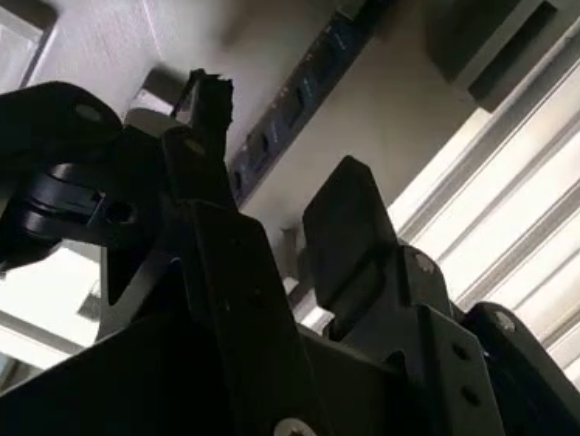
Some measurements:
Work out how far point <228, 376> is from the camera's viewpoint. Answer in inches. 2.7in
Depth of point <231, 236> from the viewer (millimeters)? 90mm
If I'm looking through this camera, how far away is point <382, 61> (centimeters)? 17.7cm
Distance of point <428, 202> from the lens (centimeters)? 21.5cm
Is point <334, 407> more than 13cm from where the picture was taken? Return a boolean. false
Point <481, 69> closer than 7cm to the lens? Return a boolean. false
